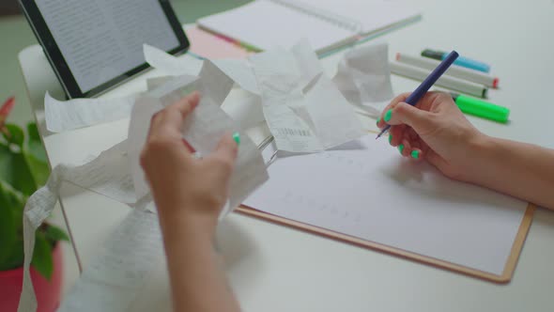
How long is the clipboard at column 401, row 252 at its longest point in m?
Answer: 0.288
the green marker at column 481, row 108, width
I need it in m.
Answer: 0.021
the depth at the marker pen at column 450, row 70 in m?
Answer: 1.094
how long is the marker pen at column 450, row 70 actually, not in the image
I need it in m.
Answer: 0.144
